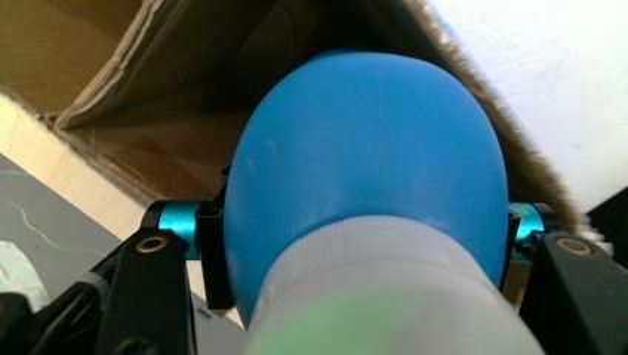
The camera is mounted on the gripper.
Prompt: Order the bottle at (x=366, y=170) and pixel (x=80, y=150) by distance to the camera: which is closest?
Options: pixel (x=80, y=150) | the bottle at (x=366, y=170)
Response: the bottle at (x=366, y=170)

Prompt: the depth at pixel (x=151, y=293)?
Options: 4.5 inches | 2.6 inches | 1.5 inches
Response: 2.6 inches

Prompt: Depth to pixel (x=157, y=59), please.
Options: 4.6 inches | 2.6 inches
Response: 4.6 inches

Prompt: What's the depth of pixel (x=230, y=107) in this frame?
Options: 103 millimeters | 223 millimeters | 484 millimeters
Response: 223 millimeters

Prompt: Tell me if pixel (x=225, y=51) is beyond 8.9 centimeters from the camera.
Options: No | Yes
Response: Yes

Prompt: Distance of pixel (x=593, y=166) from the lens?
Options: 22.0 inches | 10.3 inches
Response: 10.3 inches

